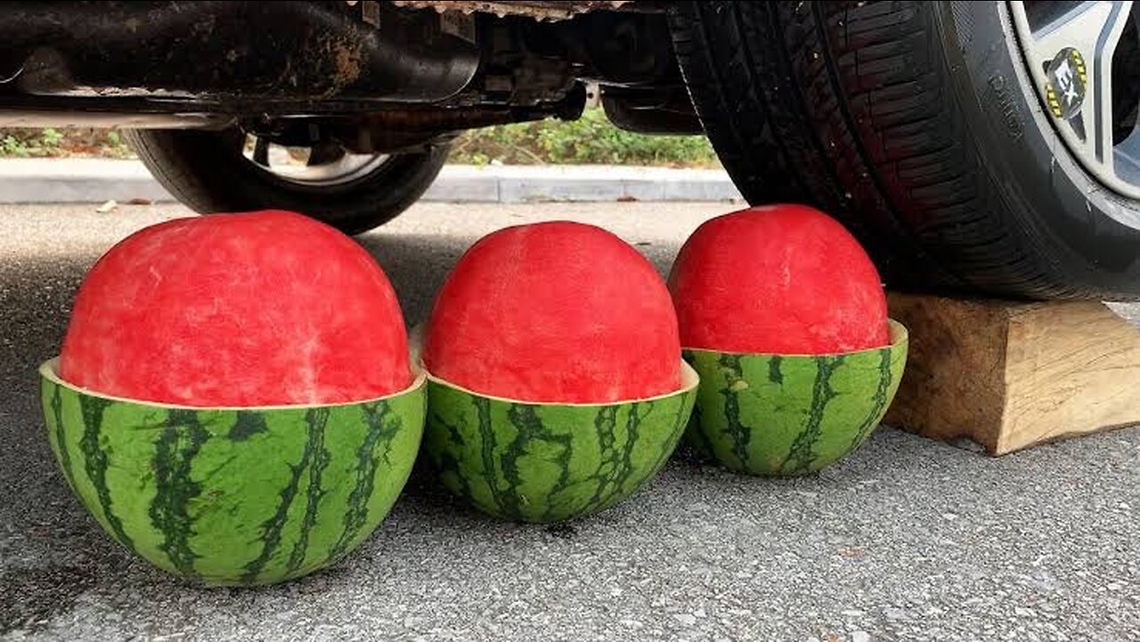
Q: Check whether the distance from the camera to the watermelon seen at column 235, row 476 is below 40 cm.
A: no
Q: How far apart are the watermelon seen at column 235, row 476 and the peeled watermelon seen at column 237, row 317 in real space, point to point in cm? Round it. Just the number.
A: 10
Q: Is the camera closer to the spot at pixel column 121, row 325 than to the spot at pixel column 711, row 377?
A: yes
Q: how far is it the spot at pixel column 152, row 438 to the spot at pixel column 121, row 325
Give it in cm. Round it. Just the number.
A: 7
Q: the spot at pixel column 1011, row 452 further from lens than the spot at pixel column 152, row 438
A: yes
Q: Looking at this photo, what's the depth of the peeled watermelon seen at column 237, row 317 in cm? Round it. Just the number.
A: 96
